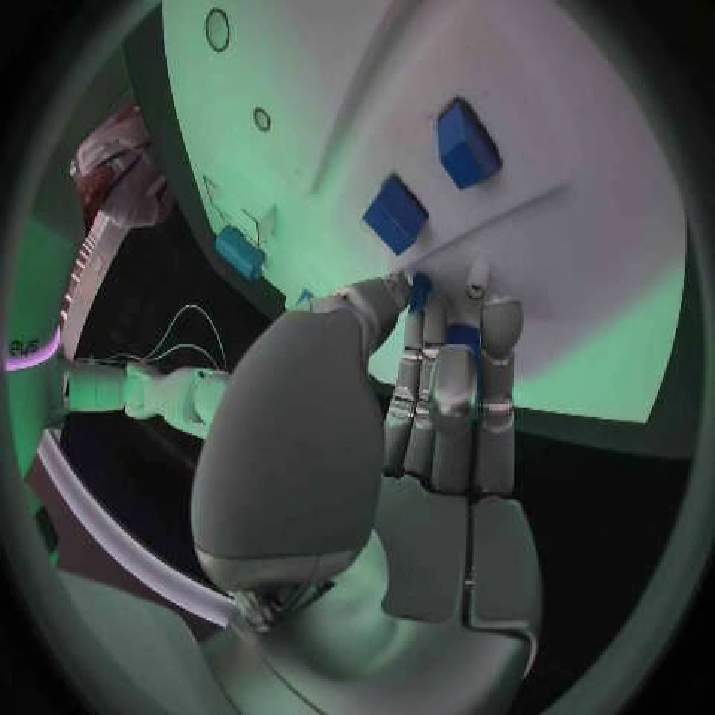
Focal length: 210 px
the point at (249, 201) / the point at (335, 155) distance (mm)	97
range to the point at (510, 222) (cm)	6.1
